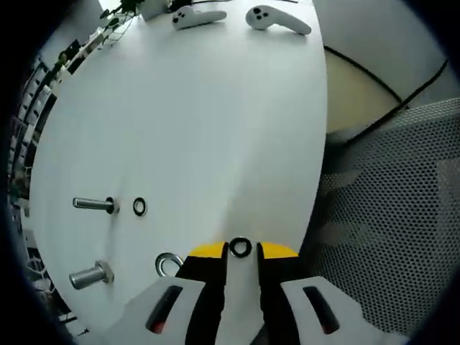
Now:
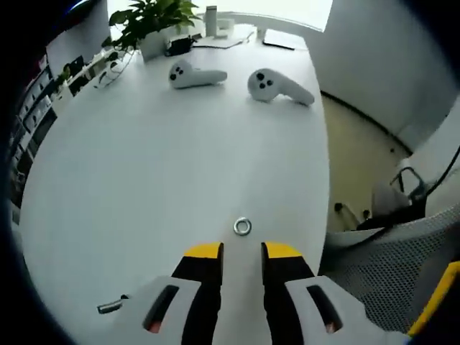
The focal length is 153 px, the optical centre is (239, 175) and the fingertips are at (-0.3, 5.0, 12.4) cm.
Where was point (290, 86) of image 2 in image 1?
[286, 18]
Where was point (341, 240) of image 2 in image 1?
[339, 136]
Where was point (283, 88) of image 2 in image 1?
[279, 19]
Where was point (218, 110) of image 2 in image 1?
[219, 43]
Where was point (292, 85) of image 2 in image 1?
[288, 17]
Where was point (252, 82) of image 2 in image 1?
[250, 15]
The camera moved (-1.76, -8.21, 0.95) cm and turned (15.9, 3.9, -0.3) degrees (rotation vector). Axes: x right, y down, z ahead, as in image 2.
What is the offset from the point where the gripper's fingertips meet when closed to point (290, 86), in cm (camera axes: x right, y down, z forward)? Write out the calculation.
Same point in image 1: (286, 18)
Lens distortion: too large to triangulate
Estimated depth ≈ 23.2 cm
Right of the camera ≈ 9.3 cm
Down from the camera ≈ -16.1 cm
Offset = (right, down, depth) - fingertips = (9.3, -16.1, 23.2) - (-0.3, 5.0, 12.4) = (9.6, -21.1, 10.8) cm
Between the fingers? no
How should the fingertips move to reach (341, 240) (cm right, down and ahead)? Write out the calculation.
Same point in image 1: (339, 136)
Lens distortion: too large to triangulate
Estimated depth ≈ 14.2 cm
Right of the camera ≈ 12.4 cm
Down from the camera ≈ 7.9 cm
Offset = (right, down, depth) - fingertips = (12.4, 7.9, 14.2) - (-0.3, 5.0, 12.4) = (12.7, 2.9, 1.8) cm
Between the fingers? no
